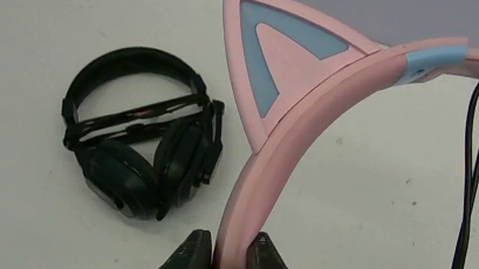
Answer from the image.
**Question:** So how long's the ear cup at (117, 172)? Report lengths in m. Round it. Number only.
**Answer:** 0.08

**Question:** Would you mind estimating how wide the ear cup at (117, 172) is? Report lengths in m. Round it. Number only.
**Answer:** 0.05

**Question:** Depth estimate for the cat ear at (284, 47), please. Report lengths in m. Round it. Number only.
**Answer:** 0.14

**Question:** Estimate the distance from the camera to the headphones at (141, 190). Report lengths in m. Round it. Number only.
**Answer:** 0.42

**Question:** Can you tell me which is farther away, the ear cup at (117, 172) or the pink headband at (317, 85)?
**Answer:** ear cup

